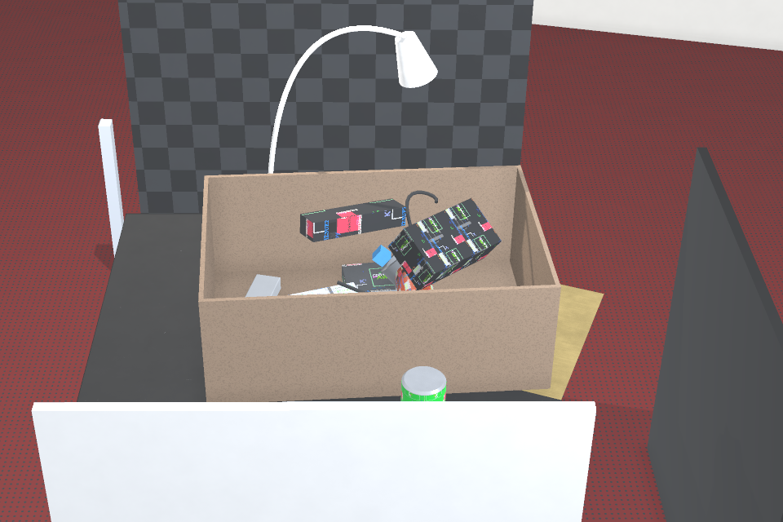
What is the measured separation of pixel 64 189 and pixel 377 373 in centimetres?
214.7

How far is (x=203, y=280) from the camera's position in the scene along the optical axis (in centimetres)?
223.6

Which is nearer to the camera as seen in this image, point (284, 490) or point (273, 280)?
point (284, 490)

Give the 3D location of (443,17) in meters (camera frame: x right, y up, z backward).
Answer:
(0.108, 0.510, -2.808)

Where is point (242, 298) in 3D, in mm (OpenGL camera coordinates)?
(-244, -62, -2195)

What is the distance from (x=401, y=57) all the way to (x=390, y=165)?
504 millimetres

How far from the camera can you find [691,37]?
5.114 m

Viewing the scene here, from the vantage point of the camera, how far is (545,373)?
7.678 ft

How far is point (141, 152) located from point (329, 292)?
2.429 feet

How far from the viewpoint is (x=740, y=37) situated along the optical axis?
5.070m

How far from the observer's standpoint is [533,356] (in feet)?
7.598

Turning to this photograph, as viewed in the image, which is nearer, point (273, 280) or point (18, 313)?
point (273, 280)

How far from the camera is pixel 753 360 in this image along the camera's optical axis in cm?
237.1

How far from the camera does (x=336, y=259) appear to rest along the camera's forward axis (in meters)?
2.640

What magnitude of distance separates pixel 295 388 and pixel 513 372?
37.8cm

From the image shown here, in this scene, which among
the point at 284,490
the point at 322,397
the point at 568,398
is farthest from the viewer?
the point at 568,398

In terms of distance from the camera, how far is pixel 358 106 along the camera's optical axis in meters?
2.922

